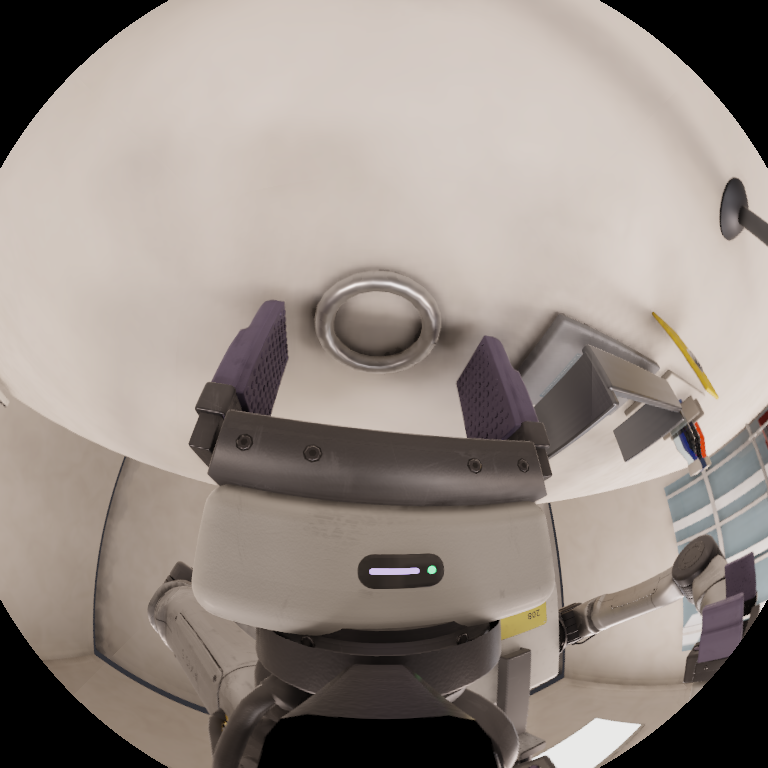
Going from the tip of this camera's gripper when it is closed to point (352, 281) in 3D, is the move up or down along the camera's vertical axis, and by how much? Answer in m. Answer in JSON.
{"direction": "up", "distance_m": 0.026}

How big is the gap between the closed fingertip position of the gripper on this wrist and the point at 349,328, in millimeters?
24

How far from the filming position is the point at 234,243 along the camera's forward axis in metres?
0.098

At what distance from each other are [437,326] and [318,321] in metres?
0.059

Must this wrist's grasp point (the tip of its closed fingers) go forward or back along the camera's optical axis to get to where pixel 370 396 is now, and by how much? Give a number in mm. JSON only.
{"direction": "forward", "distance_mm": 59}

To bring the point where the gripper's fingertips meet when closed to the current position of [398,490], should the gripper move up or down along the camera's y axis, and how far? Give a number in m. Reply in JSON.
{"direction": "down", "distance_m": 0.044}

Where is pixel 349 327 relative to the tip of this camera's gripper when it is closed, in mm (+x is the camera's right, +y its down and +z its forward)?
(-18, -11, 11)

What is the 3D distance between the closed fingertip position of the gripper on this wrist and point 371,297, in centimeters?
2.4

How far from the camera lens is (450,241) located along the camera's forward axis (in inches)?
4.00

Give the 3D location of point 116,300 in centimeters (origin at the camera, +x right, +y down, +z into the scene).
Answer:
(-18.4, -5.8, 10.9)

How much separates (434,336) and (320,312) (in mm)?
58

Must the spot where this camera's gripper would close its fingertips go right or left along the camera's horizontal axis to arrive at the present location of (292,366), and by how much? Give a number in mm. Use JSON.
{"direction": "left", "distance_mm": 58}

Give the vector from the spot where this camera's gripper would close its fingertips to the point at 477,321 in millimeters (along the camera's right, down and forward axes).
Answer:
(52, -15, 6)

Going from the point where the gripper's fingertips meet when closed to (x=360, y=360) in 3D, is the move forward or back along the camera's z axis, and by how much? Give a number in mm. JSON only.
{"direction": "forward", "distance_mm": 20}

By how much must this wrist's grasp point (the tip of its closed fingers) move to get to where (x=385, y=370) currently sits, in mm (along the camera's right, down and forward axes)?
(2, 11, 23)

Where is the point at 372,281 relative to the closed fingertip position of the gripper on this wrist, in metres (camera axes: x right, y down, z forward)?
(-0.004, -0.025, -0.021)

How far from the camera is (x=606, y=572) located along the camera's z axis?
1.758 m

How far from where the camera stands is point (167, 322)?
0.130m

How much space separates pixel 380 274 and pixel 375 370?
5.9cm

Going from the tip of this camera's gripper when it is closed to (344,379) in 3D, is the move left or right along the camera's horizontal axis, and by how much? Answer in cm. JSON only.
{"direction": "left", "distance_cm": 2.5}
